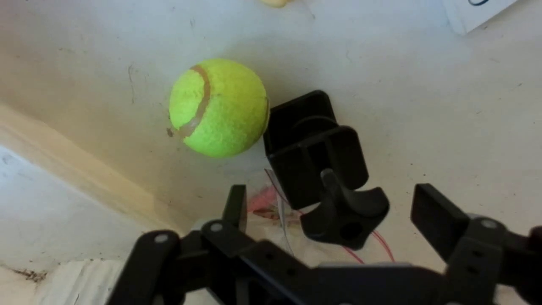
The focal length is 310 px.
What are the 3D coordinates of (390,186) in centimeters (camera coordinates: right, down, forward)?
(10.8, 2.9, 28.7)

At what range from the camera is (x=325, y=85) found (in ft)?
0.76

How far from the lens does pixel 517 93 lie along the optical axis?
0.25m

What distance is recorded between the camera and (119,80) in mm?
212

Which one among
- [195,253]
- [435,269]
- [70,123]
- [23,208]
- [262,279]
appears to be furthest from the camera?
[435,269]

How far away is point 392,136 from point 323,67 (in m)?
0.09

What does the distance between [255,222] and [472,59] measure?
215mm

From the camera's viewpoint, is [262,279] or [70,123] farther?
[70,123]

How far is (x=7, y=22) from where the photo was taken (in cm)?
18.8

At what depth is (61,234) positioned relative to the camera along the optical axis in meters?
0.19

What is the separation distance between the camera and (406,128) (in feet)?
0.84

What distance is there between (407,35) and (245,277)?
0.20m

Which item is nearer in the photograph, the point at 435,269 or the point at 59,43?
the point at 59,43

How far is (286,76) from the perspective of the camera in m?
0.22

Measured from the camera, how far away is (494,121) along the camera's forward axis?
26.3 centimetres

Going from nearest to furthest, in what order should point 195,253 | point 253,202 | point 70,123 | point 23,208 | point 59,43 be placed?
point 195,253, point 23,208, point 59,43, point 70,123, point 253,202

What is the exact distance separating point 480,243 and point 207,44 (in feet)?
0.60

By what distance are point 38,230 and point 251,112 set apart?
0.14m

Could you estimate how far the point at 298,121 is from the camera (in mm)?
212

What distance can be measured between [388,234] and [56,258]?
0.28m

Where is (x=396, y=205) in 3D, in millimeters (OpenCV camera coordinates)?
(119, 49, 300)

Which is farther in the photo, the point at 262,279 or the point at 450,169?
the point at 450,169

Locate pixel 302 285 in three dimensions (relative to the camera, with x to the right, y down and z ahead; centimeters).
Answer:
(0.7, 3.3, 7.9)
